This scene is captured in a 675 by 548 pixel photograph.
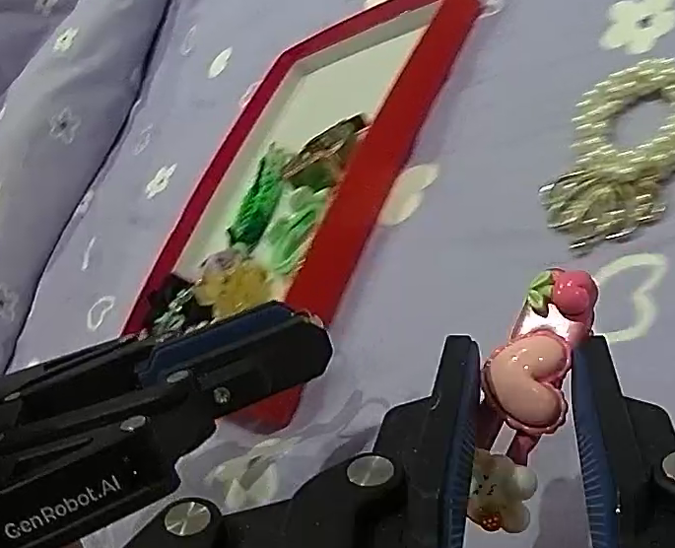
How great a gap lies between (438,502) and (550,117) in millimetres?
217

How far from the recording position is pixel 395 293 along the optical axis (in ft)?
0.863

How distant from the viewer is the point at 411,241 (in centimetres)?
27.5

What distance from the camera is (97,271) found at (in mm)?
608

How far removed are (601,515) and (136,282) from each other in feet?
1.632

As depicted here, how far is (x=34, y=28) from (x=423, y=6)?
84.5cm

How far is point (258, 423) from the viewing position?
0.280 m

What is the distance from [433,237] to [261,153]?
24.9 centimetres

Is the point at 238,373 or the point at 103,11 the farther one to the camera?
the point at 103,11

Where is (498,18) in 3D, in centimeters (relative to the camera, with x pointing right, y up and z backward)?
(9.2, 15.4, -33.3)

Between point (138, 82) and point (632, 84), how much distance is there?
0.776m

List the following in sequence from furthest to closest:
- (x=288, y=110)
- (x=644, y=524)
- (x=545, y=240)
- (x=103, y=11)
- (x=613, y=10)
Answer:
(x=103, y=11) > (x=288, y=110) > (x=613, y=10) > (x=545, y=240) > (x=644, y=524)

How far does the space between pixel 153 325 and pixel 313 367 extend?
0.251 metres

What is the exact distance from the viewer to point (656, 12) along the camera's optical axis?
233mm

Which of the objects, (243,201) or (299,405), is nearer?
(299,405)

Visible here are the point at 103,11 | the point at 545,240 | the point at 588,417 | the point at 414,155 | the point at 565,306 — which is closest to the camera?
the point at 588,417

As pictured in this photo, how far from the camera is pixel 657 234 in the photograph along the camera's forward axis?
0.182m

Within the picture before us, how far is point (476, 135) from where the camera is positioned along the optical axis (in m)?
0.285

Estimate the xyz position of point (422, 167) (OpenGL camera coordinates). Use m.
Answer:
(0.042, 0.054, -0.302)

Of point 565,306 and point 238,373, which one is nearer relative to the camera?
point 565,306

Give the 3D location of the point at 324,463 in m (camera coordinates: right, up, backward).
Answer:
(-0.007, -0.069, -0.215)

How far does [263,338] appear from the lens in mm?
184

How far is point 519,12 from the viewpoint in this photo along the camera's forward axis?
316mm
